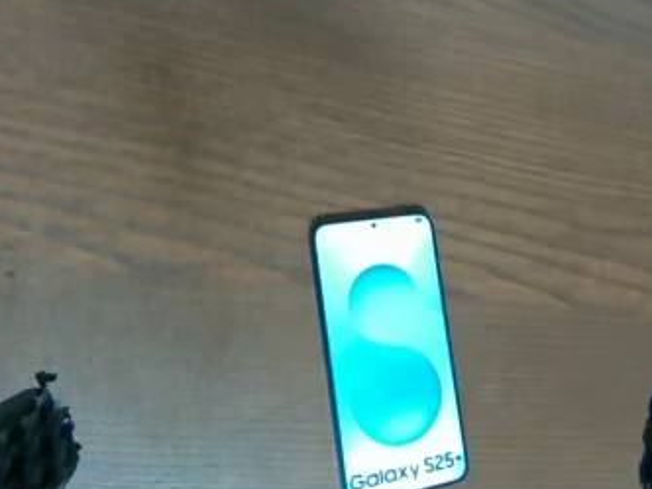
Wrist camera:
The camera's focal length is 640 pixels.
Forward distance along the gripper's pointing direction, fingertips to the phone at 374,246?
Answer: 9.9 in
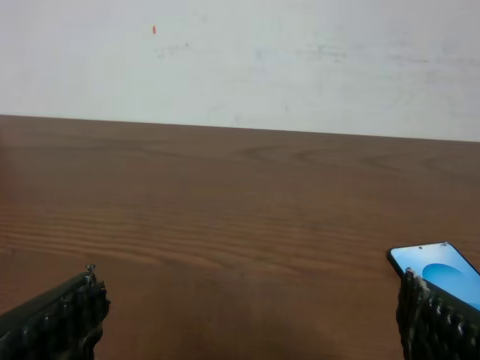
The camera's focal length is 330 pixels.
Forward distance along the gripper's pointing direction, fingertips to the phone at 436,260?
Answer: 7.3 in
